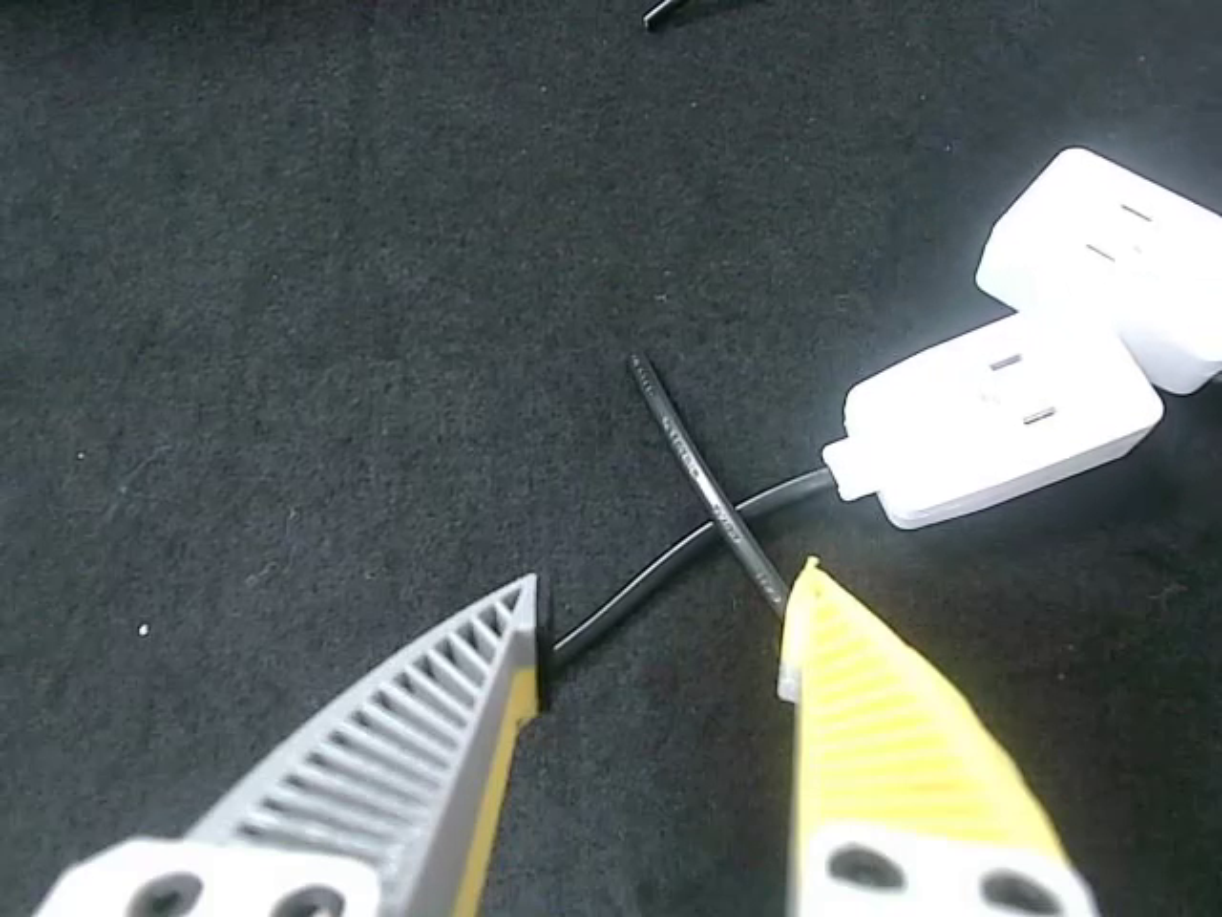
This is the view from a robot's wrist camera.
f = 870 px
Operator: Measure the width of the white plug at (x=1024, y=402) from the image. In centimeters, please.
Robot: Somewhere near 3.1 centimeters.
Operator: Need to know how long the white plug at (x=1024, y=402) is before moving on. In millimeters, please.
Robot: About 56 millimeters, I think.
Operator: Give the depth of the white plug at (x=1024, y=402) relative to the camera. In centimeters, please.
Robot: Close to 15.8 centimeters.
